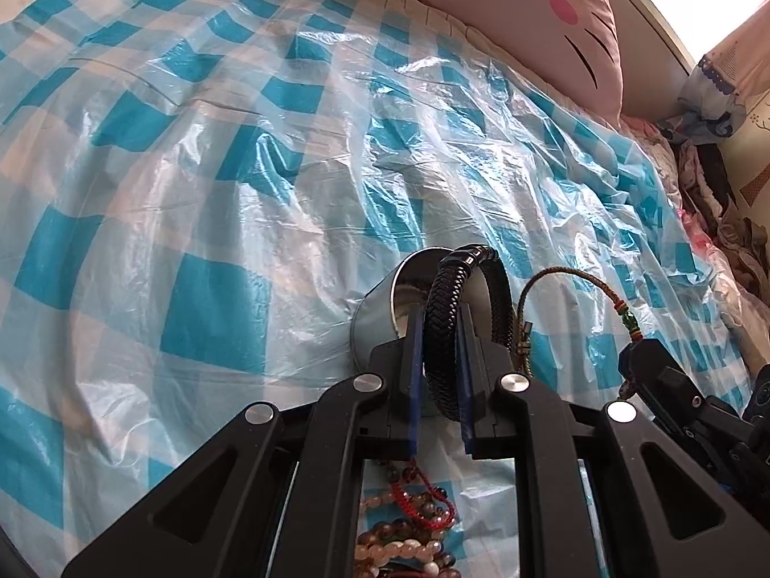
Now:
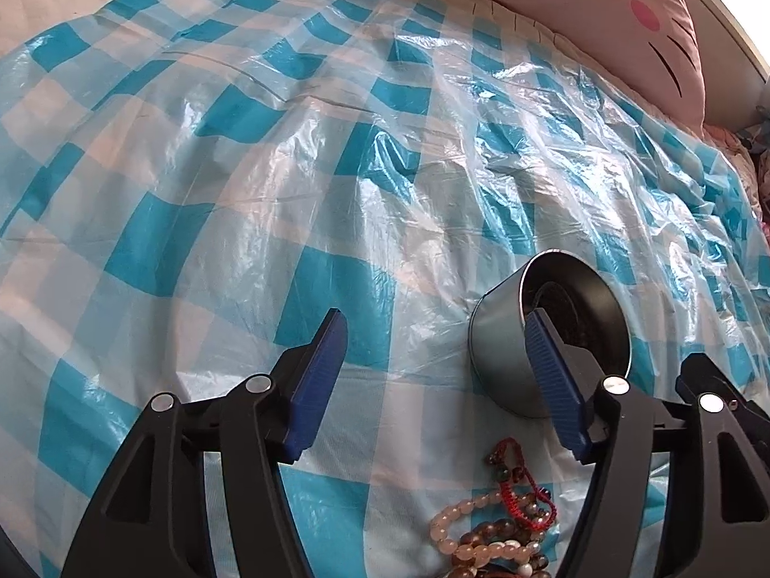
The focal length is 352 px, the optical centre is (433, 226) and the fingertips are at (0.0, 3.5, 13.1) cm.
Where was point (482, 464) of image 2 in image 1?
[371, 465]
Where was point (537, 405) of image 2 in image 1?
[428, 403]
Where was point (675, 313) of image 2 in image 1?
[579, 305]
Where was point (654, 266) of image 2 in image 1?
[554, 258]
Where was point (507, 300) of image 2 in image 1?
[384, 298]
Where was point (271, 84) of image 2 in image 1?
[166, 88]
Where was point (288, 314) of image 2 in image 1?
[171, 321]
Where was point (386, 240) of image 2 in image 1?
[262, 244]
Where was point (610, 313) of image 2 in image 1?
[498, 308]
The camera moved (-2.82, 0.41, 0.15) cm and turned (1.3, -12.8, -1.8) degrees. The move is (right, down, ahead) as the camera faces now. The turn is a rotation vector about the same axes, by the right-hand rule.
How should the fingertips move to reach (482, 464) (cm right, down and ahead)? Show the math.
Same point in image 1: (371, 465)
Lens distortion: too large to triangulate
Depth by eye ≈ 15.4 cm
Right of the camera ≈ 2.6 cm
Down from the camera ≈ 12.6 cm
From the fingertips = (right, down, depth) - fingertips = (2.6, 12.6, 15.4) - (0.0, 3.5, 13.1) = (2.6, 9.1, 2.3) cm
Between the fingers? no
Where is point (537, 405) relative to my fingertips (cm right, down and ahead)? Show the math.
Same point in image 1: (428, 403)
Lens distortion: too large to triangulate
Depth by eye ≈ 17.2 cm
Right of the camera ≈ 5.8 cm
Down from the camera ≈ 10.0 cm
From the fingertips = (right, down, depth) - fingertips = (5.8, 10.0, 17.2) - (0.0, 3.5, 13.1) = (5.8, 6.5, 4.1) cm
Between the fingers? no
